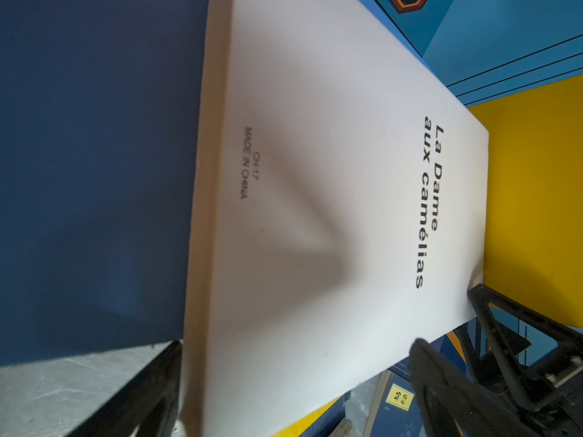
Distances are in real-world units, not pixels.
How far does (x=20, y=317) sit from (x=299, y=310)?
81 millimetres

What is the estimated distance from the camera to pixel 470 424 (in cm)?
6.5

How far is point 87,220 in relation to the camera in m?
0.08

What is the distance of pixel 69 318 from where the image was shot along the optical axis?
0.07 metres

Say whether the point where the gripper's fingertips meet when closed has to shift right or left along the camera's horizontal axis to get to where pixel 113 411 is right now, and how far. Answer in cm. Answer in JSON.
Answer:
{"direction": "left", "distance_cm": 4.6}

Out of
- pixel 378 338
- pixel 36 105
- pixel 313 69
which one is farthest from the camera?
pixel 378 338

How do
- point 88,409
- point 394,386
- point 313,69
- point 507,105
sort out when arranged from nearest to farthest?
point 313,69, point 88,409, point 507,105, point 394,386

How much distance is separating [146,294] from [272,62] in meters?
0.09

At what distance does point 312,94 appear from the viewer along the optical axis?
96 mm

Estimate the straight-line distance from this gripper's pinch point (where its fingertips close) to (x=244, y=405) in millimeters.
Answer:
23

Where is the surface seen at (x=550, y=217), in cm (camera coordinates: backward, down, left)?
(-20.8, -0.1, -22.8)

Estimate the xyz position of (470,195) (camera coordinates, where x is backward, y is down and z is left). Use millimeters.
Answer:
(-212, -19, -160)

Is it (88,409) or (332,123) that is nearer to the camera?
(332,123)

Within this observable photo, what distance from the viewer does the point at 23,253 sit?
69 mm

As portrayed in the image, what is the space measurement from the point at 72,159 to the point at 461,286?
25.5 cm

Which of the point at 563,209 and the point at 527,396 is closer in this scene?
the point at 527,396

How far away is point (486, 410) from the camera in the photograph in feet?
0.20

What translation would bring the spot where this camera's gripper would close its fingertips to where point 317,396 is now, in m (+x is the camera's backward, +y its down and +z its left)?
(-0.008, 0.020, -0.009)

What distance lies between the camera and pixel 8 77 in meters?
0.07

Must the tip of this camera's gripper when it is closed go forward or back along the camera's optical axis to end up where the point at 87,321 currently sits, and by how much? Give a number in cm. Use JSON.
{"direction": "back", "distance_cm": 1.8}

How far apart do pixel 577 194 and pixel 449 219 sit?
0.393 feet

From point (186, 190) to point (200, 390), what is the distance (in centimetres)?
6.2

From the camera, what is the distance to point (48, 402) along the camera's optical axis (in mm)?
178

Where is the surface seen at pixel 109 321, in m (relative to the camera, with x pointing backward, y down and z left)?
(-0.081, 0.031, 0.058)

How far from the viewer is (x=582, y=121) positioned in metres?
0.20

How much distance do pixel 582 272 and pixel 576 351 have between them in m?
0.06

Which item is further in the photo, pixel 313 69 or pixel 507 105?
pixel 507 105
